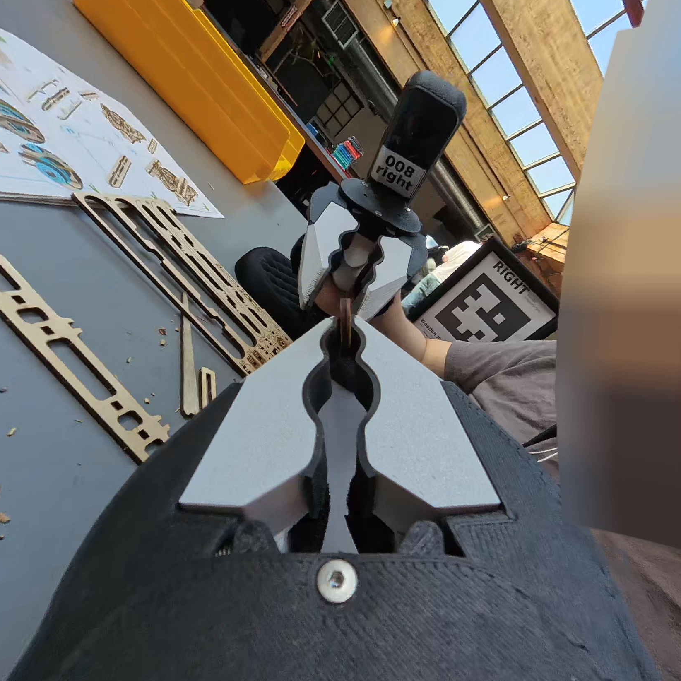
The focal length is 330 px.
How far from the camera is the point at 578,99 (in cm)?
358.0

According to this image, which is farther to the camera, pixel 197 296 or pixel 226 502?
pixel 197 296

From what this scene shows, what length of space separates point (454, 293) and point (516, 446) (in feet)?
2.54

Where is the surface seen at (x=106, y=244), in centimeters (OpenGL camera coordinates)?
(-13.7, 5.6, -20.3)

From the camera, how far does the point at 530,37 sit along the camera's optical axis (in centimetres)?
339.9

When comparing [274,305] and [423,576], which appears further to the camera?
[274,305]

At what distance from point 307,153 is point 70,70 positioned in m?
1.49

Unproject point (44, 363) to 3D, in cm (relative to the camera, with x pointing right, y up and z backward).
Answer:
(-11.5, -0.9, -13.3)

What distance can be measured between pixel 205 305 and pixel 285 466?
18.4 centimetres

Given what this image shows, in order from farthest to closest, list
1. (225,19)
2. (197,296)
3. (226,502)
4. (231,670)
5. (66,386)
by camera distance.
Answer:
(225,19) → (197,296) → (66,386) → (226,502) → (231,670)

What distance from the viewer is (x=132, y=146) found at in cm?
29.6

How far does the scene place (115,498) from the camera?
6.6 centimetres

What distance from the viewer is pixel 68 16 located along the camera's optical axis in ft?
1.26

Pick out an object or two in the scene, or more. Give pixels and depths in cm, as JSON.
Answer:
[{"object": "thin slotted wooden strip", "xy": [345, 317], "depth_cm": 12.6}]

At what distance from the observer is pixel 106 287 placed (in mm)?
182

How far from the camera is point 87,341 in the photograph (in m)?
0.15

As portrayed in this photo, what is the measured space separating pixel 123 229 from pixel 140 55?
0.38 meters

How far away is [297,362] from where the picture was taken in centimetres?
10.4
